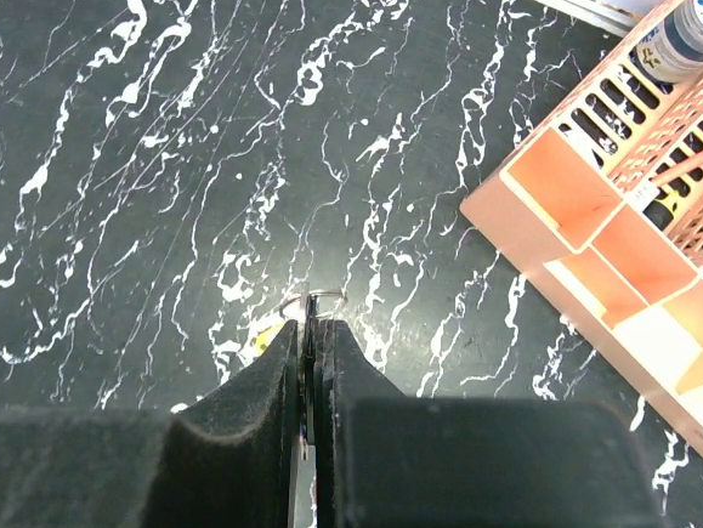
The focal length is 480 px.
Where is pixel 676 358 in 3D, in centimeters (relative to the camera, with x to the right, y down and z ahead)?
(28.3, 8.2, 41.6)

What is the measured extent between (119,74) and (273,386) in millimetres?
429

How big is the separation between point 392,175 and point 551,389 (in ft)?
0.783

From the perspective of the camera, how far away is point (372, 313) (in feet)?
1.364

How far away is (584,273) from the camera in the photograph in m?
0.399

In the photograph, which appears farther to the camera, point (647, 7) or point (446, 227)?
point (647, 7)

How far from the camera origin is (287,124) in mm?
434

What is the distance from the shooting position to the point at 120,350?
38.3 cm

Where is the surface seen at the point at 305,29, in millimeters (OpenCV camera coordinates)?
(-44, -221, 451)

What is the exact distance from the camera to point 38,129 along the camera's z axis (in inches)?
15.85

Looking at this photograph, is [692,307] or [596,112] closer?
[692,307]

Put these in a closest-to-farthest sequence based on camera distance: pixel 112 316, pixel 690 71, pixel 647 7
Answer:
pixel 112 316 < pixel 690 71 < pixel 647 7

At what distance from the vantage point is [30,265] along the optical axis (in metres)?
0.384

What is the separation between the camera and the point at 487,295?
0.432m

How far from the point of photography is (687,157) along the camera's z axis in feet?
1.577

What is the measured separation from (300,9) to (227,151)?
15.8 cm

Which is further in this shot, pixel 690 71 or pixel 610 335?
pixel 690 71

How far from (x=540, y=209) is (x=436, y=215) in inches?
3.67

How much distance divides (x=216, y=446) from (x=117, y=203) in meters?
0.411

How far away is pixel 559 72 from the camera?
0.480 m

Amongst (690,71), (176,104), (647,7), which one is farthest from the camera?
(647,7)

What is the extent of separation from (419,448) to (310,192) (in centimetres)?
40.3

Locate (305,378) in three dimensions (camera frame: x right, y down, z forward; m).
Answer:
(-0.012, 0.029, 0.120)
